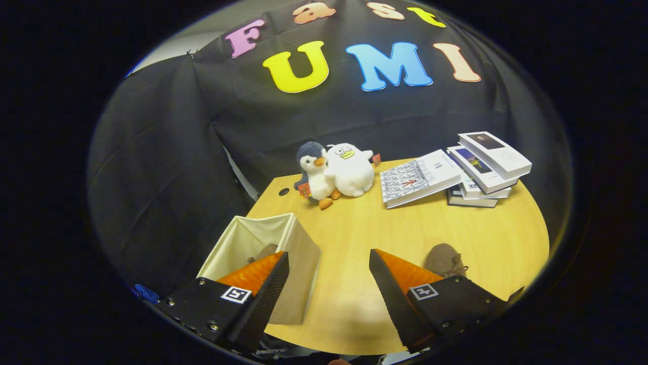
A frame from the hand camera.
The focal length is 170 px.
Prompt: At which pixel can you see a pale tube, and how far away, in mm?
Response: I can't tell, because I don't see any pale tube.

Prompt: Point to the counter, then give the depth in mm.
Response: [364, 238], 413 millimetres

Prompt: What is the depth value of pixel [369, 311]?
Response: 248 millimetres

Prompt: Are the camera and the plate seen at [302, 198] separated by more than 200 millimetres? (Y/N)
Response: The camera can't see the plate from here.

